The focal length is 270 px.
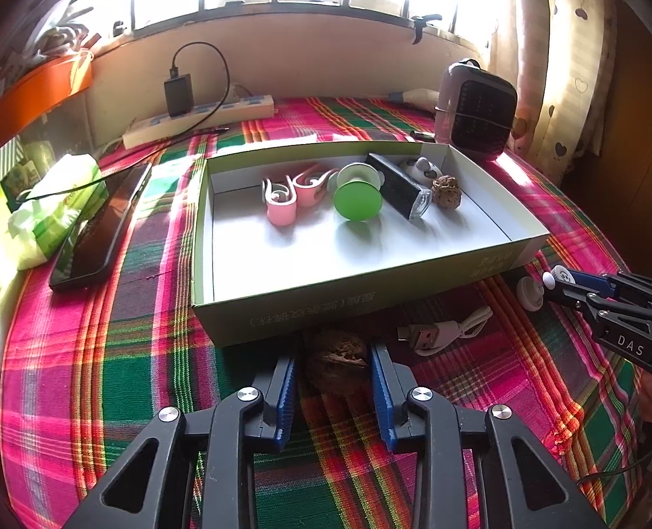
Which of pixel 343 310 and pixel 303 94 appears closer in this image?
pixel 343 310

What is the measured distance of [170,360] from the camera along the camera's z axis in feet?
0.380

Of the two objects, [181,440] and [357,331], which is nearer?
[181,440]

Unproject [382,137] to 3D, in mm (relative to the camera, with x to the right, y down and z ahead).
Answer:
(74, -171, 323)

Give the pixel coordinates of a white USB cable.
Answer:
[442,329]

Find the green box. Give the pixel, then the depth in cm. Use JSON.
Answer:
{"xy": [290, 301], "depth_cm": 11.1}

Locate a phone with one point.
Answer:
(100, 228)

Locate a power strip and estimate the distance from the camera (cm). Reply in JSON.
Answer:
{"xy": [192, 118], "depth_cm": 32.5}

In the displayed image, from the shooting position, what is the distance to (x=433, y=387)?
0.115 metres

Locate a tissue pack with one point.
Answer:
[52, 206]

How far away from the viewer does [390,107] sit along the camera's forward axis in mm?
473

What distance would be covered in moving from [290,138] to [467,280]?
258mm

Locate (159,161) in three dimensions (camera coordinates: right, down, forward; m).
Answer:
(-0.204, -0.128, 0.264)

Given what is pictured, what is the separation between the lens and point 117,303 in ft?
0.440

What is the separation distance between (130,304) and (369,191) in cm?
17.5

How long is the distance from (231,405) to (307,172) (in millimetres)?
182

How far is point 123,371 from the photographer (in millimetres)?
107

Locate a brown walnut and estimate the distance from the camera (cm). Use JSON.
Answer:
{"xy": [336, 364], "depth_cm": 10.5}

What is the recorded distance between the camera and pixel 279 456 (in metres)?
0.091

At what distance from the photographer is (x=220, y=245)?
168mm

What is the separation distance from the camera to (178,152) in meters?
0.281

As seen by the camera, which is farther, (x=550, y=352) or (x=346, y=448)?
(x=550, y=352)

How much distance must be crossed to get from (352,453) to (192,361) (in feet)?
0.291
